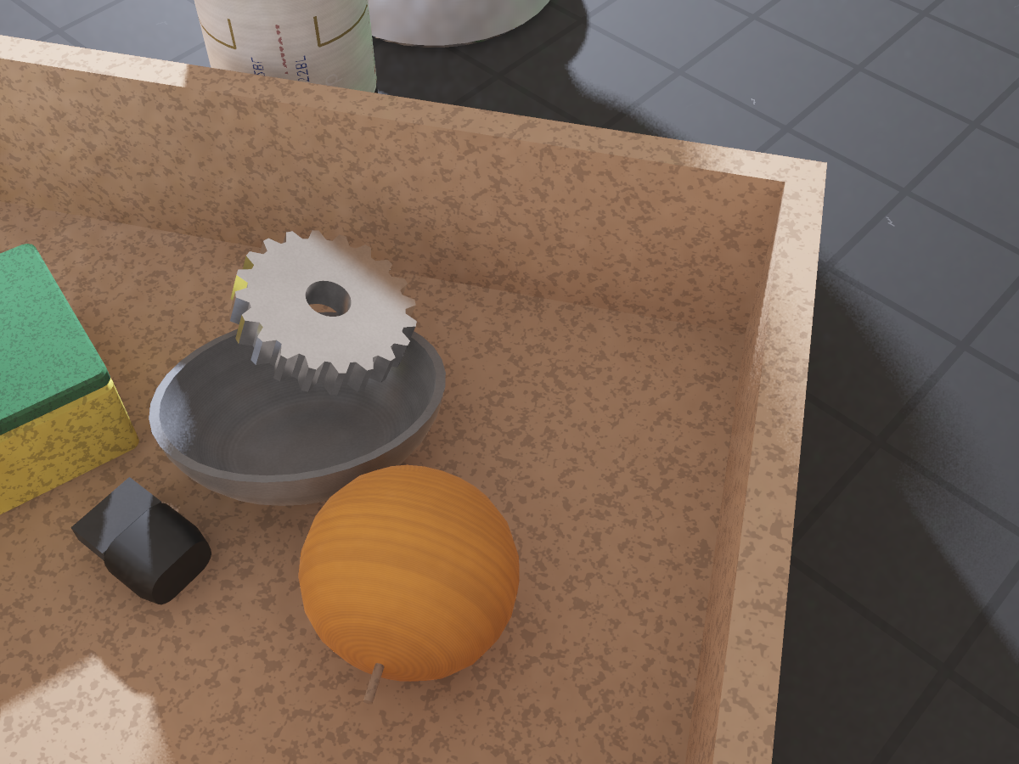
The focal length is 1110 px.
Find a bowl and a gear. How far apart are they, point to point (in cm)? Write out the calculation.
Bowl: at (289, 423), depth: about 36.4 cm
Gear: at (310, 334), depth: about 33.7 cm
Offset in the image plane: about 3.0 cm
Depth offset = 36.4 - 33.7 = 2.7 cm
Distance = sqrt(offset in the image plane^2 + depth offset^2) = sqrt(3.0^2 + 2.7^2) = 4.0 cm
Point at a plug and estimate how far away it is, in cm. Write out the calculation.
Position in the image: (144, 542)
Opposite edges: (103, 500), (187, 584)
Size in the image = sqrt((187 - 103)^2 + (584 - 500)^2) = 119 px
Real size: about 3.7 cm
Depth = focal length * real size / size in the image = 1110 * 3.7 / 119 = 34.5 cm
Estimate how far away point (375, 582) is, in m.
0.275
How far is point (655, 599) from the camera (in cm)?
33.2
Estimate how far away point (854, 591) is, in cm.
33.7
